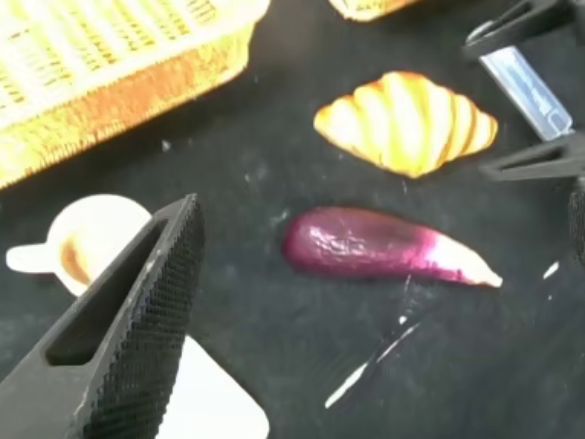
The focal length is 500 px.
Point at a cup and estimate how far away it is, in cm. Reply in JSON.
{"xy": [100, 222], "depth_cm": 27.2}
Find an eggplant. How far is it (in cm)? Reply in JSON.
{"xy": [344, 240], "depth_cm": 31.5}
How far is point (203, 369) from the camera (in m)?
0.280
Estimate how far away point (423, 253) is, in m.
0.338
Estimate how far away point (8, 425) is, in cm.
6.5
